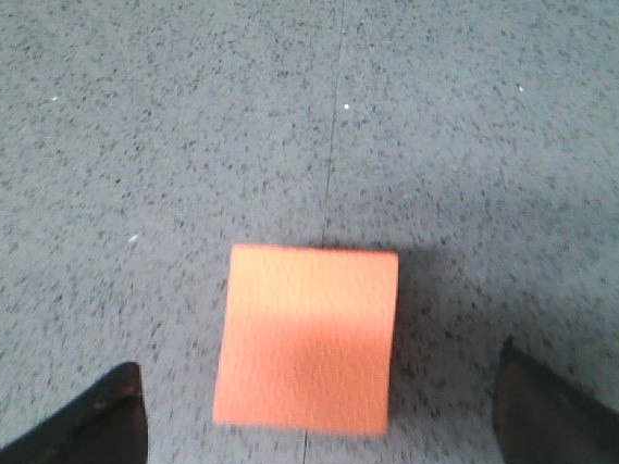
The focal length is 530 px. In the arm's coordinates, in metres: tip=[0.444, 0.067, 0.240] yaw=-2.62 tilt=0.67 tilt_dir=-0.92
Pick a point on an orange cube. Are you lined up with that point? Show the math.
Orange cube: at (305, 363)
Spot straight below the gripper: (342, 403)
Error right in the picture ≈ -0.012 m
Error up in the picture ≈ 0.013 m
Picture right, in the arm's axes = (cos(yaw), sin(yaw)) = (cos(-2.62), sin(-2.62)) = (-0.867, -0.498)
Picture up, in the arm's axes = (-sin(yaw), cos(yaw)) = (0.498, -0.867)
Move = error right × picture right + error up × picture up = -0.012 × (-0.867, -0.498) + 0.013 × (0.498, -0.867) = (0.017, -0.005) m
Goal = tip + move = (0.444, 0.067) + (0.017, -0.005) = (0.461, 0.062) m
Distance to move = √(0.017² + (-0.005)²) = 0.018 m
Lined up (within 0.02 m)? 0.018 < 0.02, so yes
